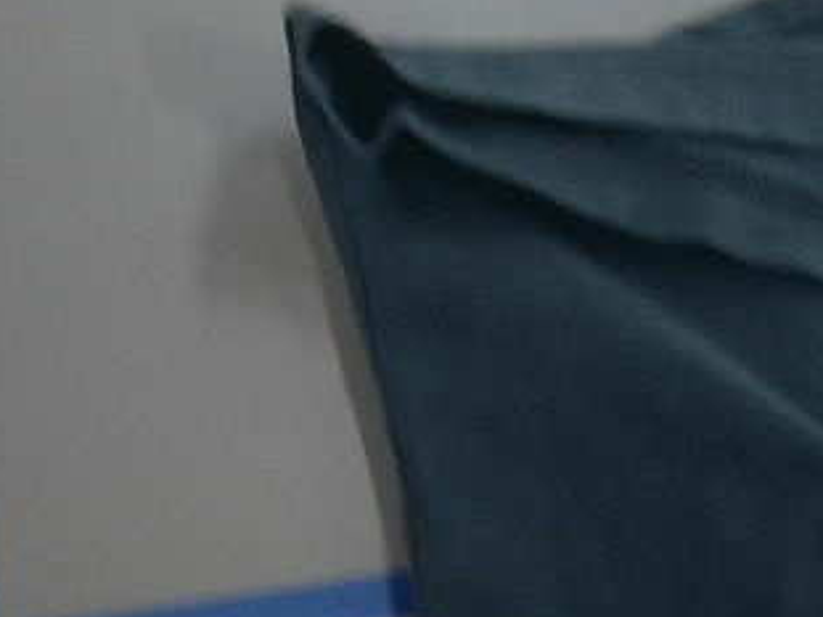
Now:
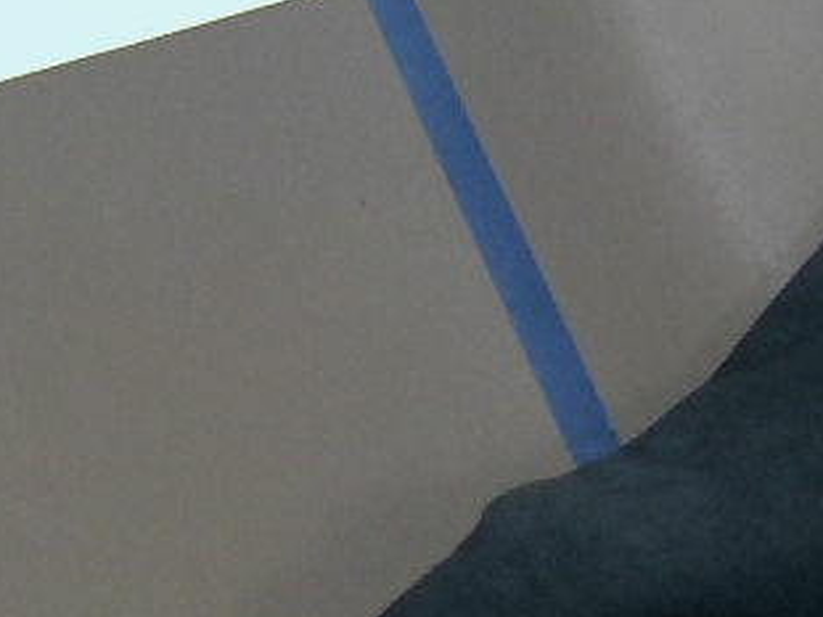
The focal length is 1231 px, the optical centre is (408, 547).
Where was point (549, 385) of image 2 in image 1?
out of view
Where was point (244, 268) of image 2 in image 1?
out of view
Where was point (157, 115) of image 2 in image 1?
out of view
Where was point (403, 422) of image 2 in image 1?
out of view
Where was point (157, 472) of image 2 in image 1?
out of view
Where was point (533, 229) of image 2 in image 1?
out of view
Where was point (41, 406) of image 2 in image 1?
out of view
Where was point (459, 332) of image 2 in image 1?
out of view
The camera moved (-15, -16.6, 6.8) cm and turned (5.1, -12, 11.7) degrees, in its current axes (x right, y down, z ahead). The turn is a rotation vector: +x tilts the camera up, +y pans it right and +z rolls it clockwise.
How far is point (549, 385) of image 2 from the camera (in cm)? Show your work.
Match in image 1: out of view, so can't triangulate
Estimated depth ≈ 25.3 cm
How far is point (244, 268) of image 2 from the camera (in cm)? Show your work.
Match in image 1: out of view, so can't triangulate
Estimated depth ≈ 26.4 cm
